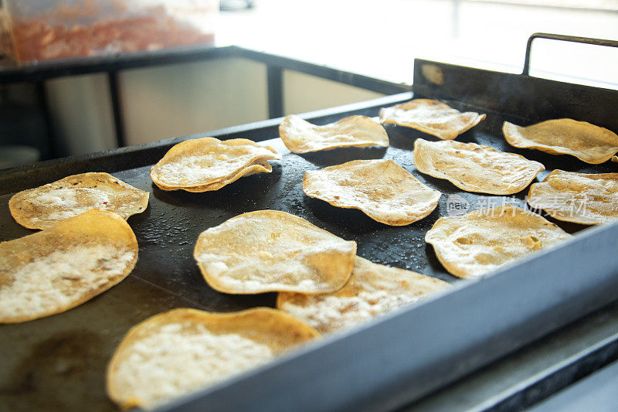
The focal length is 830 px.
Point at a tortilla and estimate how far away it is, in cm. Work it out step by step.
Pixel: (196, 352)
Edge pixels: (106, 377), (312, 328)
Size in pixels = sqrt((312 - 106)^2 + (377 - 328)^2) = 212 px
Real size ≈ 13.5 cm
Depth = focal length * real size / size in pixels = 830 * 13.5 / 212 = 52.9 cm
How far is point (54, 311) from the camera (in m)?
0.567
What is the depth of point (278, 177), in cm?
72.4
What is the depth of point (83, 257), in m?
0.608
